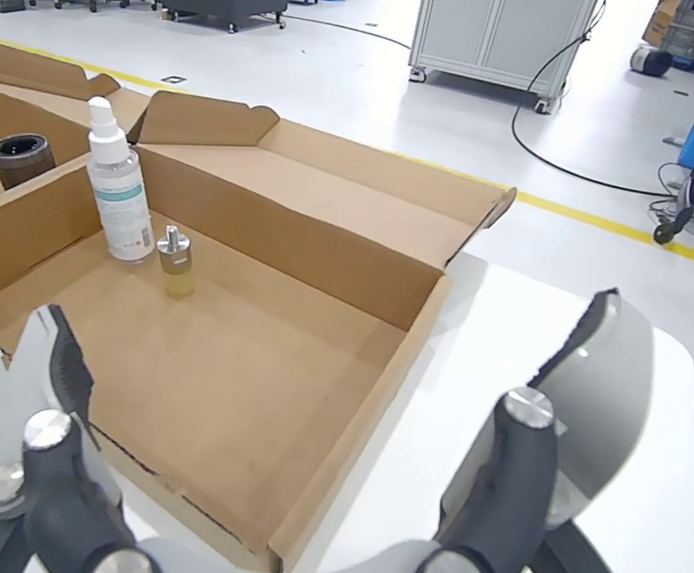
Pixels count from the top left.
Which is farther out, pixel <683, 76> or pixel <539, 50>?
Answer: pixel <683, 76>
How far is pixel <92, 410> located from pixel <539, 50>, in centimetres?
Answer: approx. 299.2 centimeters
How far is pixel <298, 308> from me, looking through this camera, in centimetres?
Answer: approx. 37.3 centimeters
How far is pixel <246, 336> from pixel <683, 76>, in centimetres?
Answer: approx. 500.8 centimeters
Ranking pixel <484, 54> and pixel <653, 493> by distance from the camera, which comes out farther?
Answer: pixel <484, 54>
distance from camera to pixel <92, 410>, in centimetres?
Answer: approx. 28.0 centimeters
how far away is pixel <246, 336> from the camera in this shot
In centimetres, please.
Answer: approx. 34.4 centimeters
Now find how far pixel <653, 493> is from pixel <484, 54>. In centimetres, please.
Answer: approx. 293.2 centimeters
